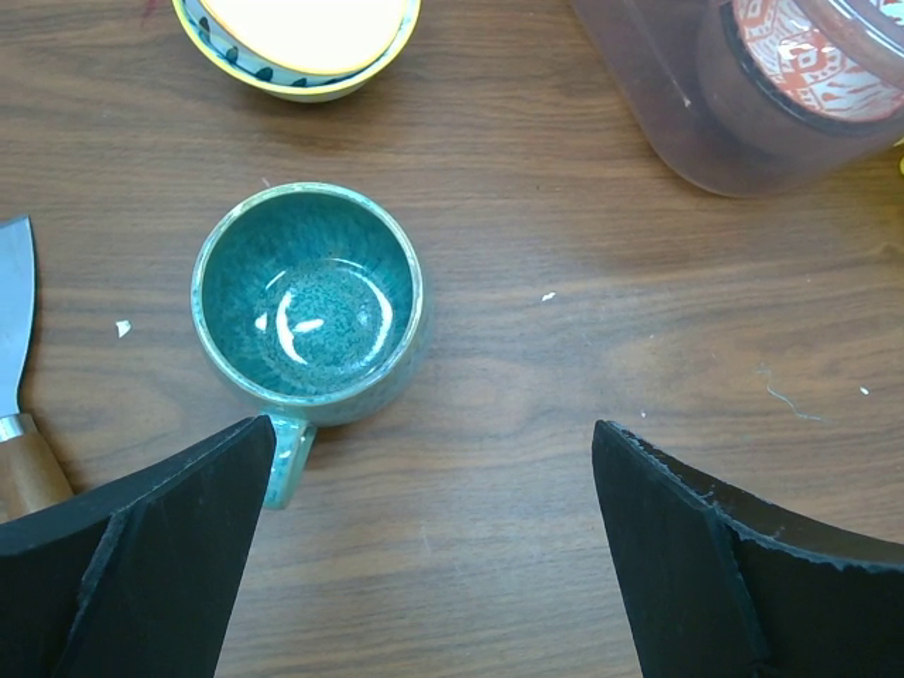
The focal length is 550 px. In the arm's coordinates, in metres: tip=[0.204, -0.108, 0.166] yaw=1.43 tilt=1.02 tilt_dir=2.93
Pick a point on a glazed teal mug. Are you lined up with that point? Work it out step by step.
Glazed teal mug: at (312, 304)
Spot straight below the gripper: (407, 437)
Offset right in the picture ~ -0.051 m
Offset up in the picture ~ 0.069 m
Picture right, in the arm's axes = (cos(yaw), sin(yaw)) = (cos(1.43), sin(1.43)) = (0.140, 0.990)
Picture up, in the arm's axes = (-sin(yaw), cos(yaw)) = (-0.990, 0.140)
Move = offset right * picture right + offset up * picture up = -0.051 * (0.140, 0.990) + 0.069 * (-0.990, 0.140) = (-0.075, -0.041) m
New position = tip + move = (0.204, -0.108) + (-0.075, -0.041) = (0.129, -0.149) m
Length of the move = sqrt((-0.075)**2 + (-0.041)**2) = 0.085 m
Lined up (within 0.02 m)? 0.085 >= 0.02, so no
